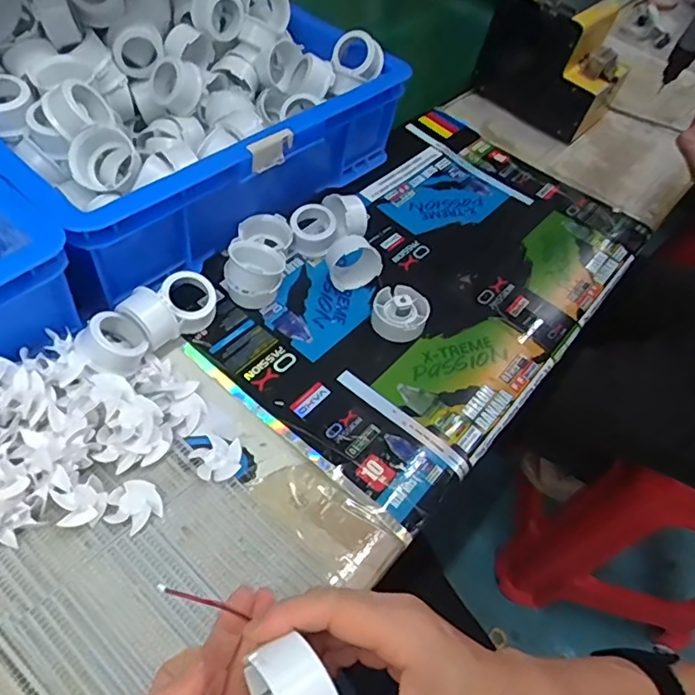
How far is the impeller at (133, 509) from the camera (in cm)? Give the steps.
Edge pixels: (104, 522), (155, 487)
Physical size ≈ 4.5 cm
Size in the image = √((155 − 104)² + (522 − 487)²) = 62 px
Focal length ≈ 550 px
Distance from the camera = focal length × physical size / size in the image = 550 × 4.5 / 62 = 39.9 cm
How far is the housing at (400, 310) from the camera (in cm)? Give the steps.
Edge pixels: (370, 314), (430, 314)
Physical size ≈ 5.8 cm
Size in the image = 430 − 370 = 60 px
Distance from the camera = focal length × physical size / size in the image = 550 × 5.8 / 60 = 53.2 cm
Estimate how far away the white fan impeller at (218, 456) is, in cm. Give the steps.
Edge pixels: (187, 457), (241, 457)
Physical size ≈ 4.3 cm
Size in the image = 241 − 187 = 54 px
Distance from the camera = focal length × physical size / size in the image = 550 × 4.3 / 54 = 43.8 cm
